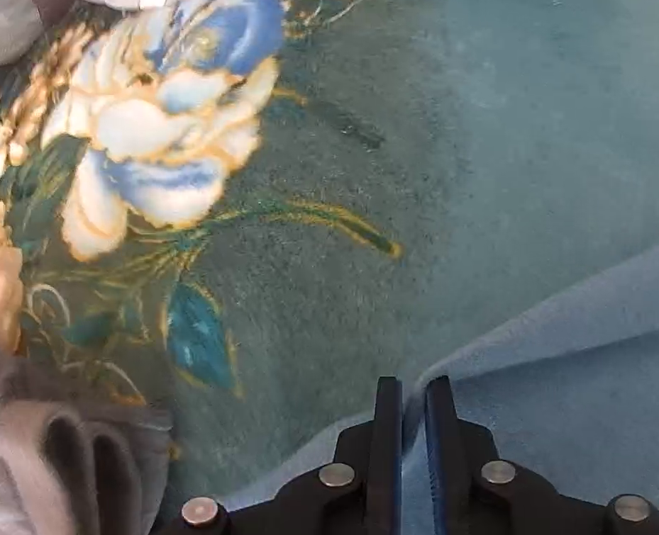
Prompt: How far does point (391, 19) sit from point (227, 220) in mm?
Response: 123

Prompt: Is point (391, 19) in front of point (492, 378), as seen from the camera? Answer yes or no.
Response: no

Prompt: what's the gap in depth from point (365, 226) to point (125, 222)
[mm]
Response: 40

Prompt: So how far away from us is point (406, 160) in this picture in mm?
Response: 168

Prompt: I'd like the distance from the camera to point (442, 181). [mm]
Response: 161

Prompt: please estimate depth for point (227, 220)
[mm]
Response: 187

Prompt: how far point (365, 226) from point (406, 160)
[mm]
Response: 31

